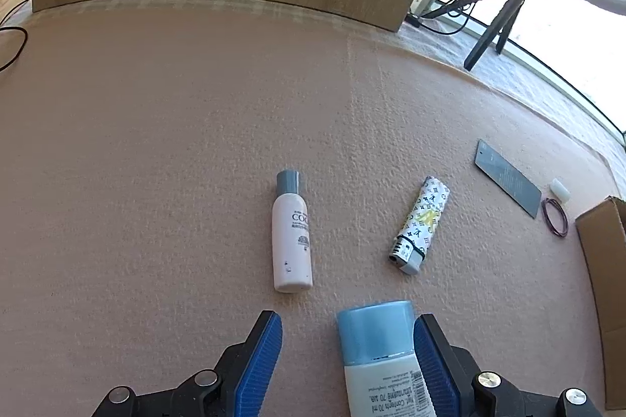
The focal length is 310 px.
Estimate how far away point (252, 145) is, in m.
0.198
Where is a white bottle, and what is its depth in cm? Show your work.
Pixel: (289, 228)
Edge pixels: (272, 232), (308, 230)
Size in pixels = sqrt((308 - 272)**2 + (232 - 230)**2) = 36 px
Actual size ~ 2.0 cm
Distance = focal length * actual size / size in pixels = 310 * 2.0 / 36 = 17.2 cm
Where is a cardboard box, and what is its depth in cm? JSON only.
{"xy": [602, 246], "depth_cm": 27.5}
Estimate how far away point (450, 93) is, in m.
0.316
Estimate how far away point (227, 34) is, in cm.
23.7
